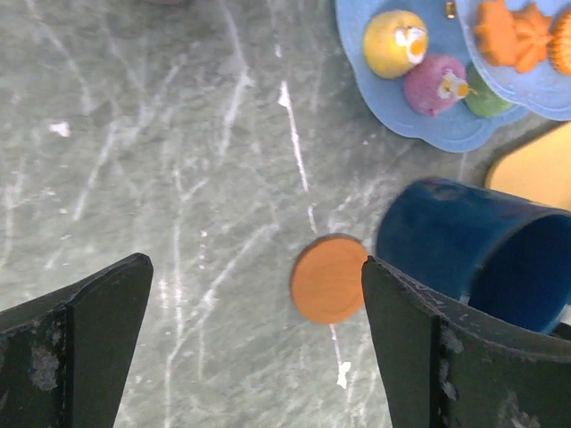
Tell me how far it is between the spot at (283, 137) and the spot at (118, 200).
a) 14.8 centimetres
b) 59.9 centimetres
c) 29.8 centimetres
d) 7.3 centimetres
a) 14.8 centimetres
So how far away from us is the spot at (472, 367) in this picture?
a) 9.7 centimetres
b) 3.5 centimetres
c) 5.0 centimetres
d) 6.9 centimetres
d) 6.9 centimetres
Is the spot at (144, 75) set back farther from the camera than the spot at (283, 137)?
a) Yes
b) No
b) No
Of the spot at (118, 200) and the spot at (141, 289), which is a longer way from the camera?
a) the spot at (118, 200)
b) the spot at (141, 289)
a) the spot at (118, 200)
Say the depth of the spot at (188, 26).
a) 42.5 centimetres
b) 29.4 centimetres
b) 29.4 centimetres
